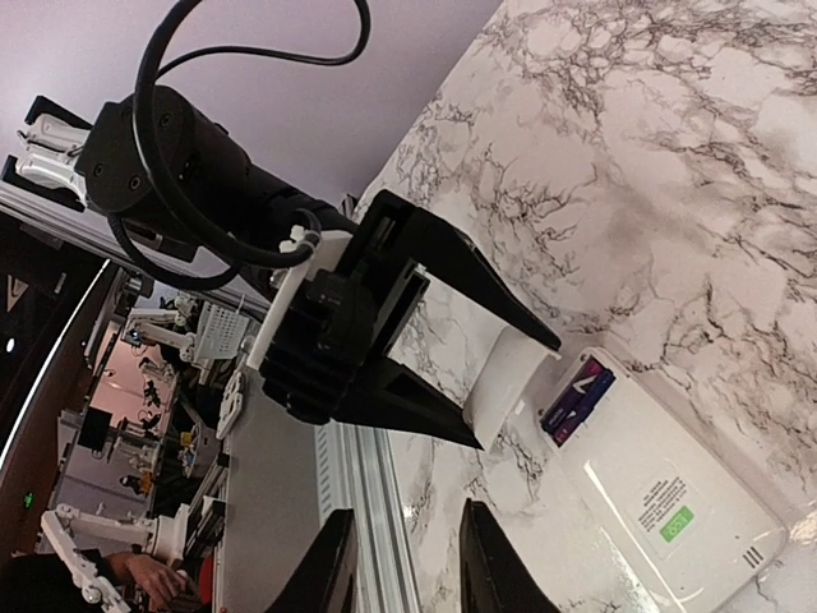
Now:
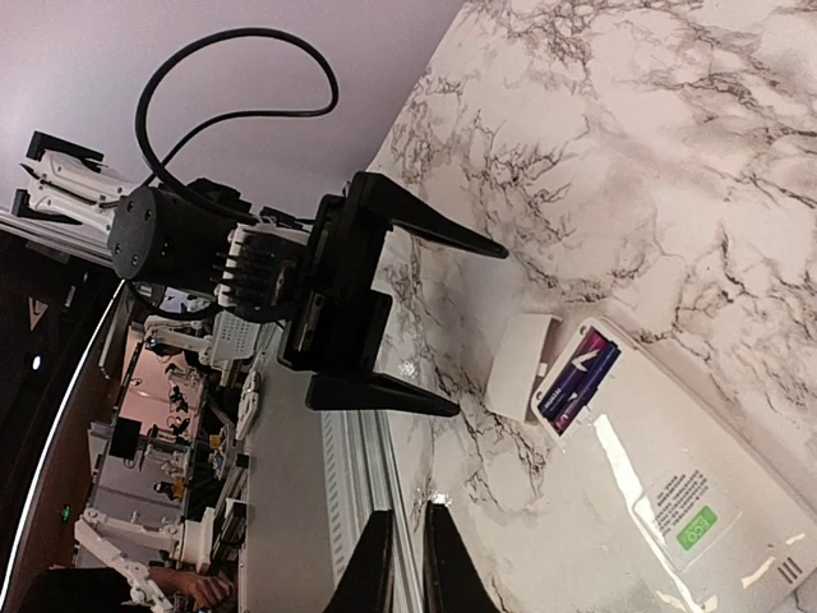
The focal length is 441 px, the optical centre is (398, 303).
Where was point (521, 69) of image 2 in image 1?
[534, 110]
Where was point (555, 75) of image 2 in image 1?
[568, 122]
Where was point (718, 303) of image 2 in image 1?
[700, 342]
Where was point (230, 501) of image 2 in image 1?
[208, 499]
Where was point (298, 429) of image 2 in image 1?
[287, 432]
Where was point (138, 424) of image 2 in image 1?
[108, 416]
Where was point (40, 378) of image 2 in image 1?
[12, 361]
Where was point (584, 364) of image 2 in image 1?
[582, 387]
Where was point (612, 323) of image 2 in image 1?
[608, 353]
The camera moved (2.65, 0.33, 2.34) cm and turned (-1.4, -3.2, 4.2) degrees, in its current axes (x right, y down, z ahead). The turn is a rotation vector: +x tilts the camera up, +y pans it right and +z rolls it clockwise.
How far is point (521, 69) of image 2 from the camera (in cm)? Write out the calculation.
Same point in image 1: (534, 110)
Lens distortion: too large to triangulate
Depth by eye ~ 31.7 cm
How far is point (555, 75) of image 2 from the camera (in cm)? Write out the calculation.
Same point in image 1: (568, 122)
Lens distortion: too large to triangulate
Depth by eye ~ 27.0 cm
